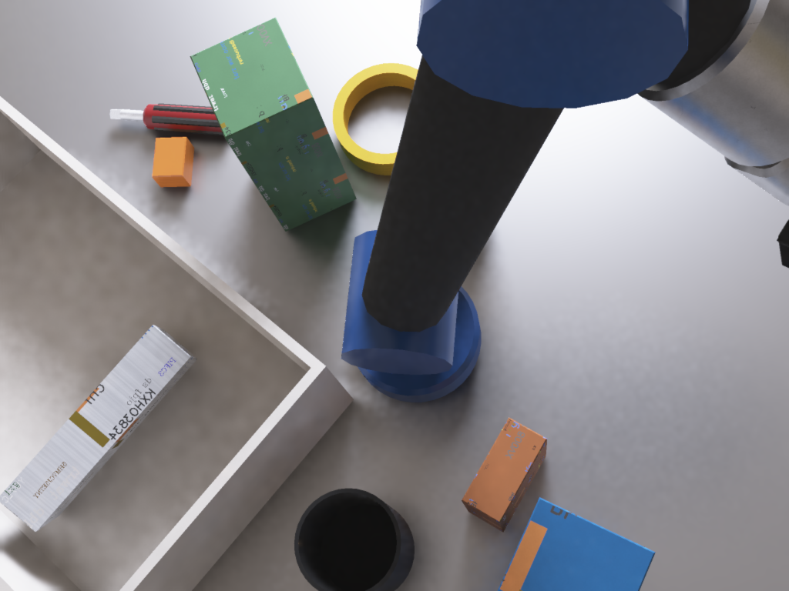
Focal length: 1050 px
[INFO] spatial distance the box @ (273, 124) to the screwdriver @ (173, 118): 0.219 m.
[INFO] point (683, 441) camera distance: 0.803 m.
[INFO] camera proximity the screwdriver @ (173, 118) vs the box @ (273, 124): The box.
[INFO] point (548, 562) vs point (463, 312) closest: Point (548, 562).
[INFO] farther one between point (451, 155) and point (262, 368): Point (262, 368).
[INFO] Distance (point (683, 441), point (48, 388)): 0.518 m.
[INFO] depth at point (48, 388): 0.878 m.
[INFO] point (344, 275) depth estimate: 0.877 m.
